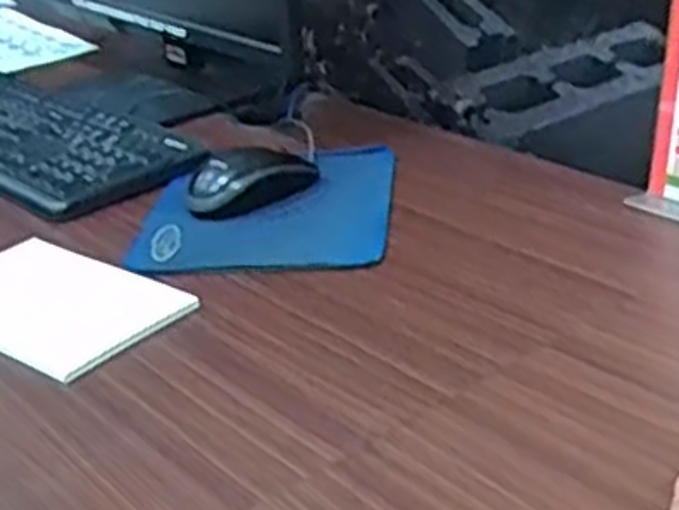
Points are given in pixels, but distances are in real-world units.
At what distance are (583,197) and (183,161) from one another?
324mm

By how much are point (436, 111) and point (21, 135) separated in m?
0.380

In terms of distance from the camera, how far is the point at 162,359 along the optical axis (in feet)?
2.182

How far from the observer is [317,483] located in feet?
1.757

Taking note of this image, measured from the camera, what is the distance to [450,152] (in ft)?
3.067

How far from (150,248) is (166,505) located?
0.900 ft

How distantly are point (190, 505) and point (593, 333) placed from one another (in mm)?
263

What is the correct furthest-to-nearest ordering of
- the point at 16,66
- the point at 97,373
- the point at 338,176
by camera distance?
the point at 16,66 > the point at 338,176 > the point at 97,373

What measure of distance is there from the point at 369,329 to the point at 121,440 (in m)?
0.160

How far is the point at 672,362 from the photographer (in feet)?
2.055

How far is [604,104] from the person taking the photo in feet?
2.825

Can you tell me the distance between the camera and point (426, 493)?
52.9 cm

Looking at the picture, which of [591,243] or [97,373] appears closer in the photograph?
[97,373]

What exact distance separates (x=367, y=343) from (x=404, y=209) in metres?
0.206

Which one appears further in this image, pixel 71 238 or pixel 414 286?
pixel 71 238

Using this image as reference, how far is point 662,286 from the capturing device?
716 millimetres

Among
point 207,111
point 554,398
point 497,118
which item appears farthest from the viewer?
point 207,111

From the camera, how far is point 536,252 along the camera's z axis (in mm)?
766

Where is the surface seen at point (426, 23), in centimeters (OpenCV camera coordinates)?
(7.8, -20.7, 100.0)

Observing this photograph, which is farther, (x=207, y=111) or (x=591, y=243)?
(x=207, y=111)

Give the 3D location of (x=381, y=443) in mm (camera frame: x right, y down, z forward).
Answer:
(21, 94, 552)

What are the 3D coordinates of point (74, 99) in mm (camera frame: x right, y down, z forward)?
(-268, -158, 1138)

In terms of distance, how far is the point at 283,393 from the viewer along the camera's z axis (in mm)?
620
